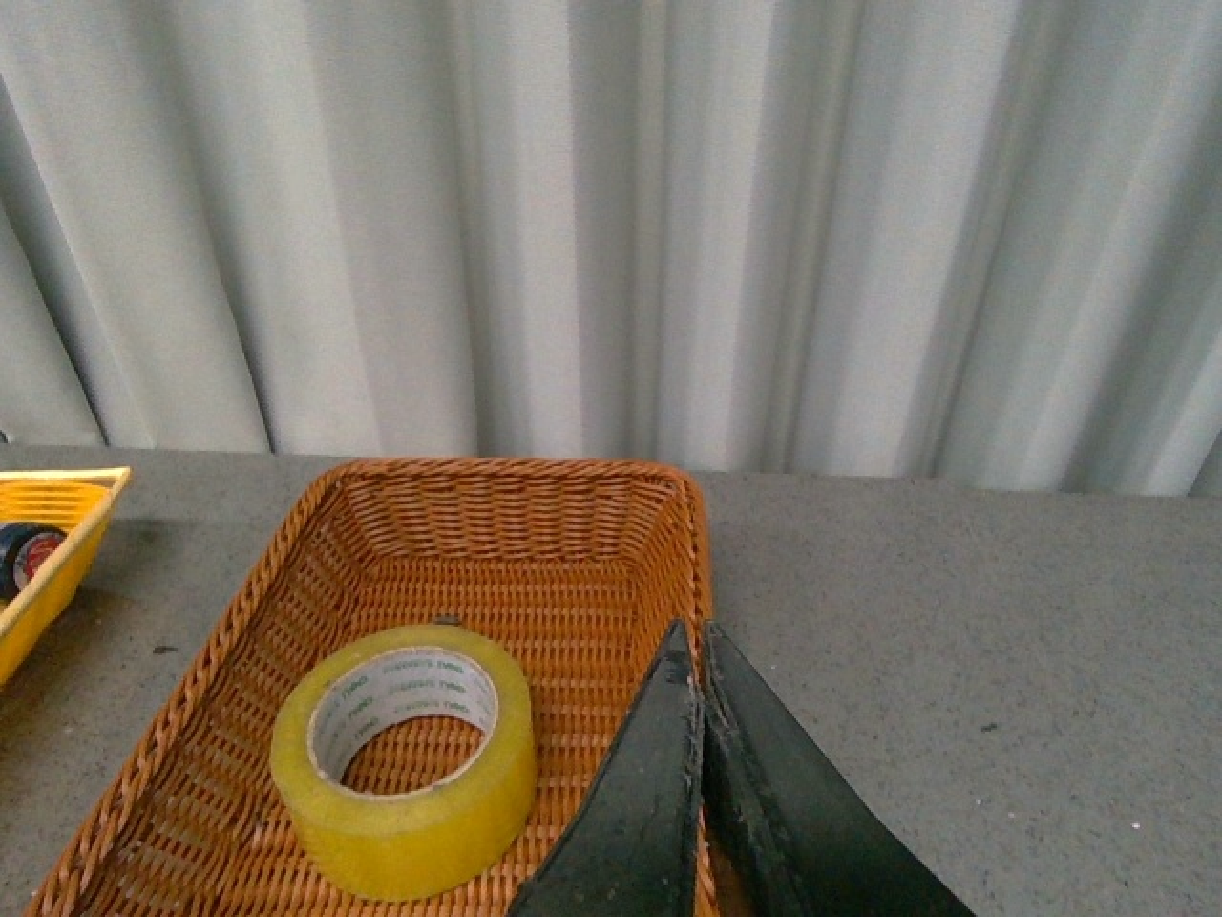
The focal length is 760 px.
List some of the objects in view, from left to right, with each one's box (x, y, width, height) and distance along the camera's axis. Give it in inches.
1. yellow plastic bin: [0, 468, 130, 218], 19.4 in
2. gray curtain: [0, 0, 1222, 493], 20.5 in
3. black cylindrical object: [0, 522, 67, 78], 17.7 in
4. brown wicker basket: [27, 460, 683, 457], 19.3 in
5. yellow tape roll: [271, 625, 266, 277], 11.7 in

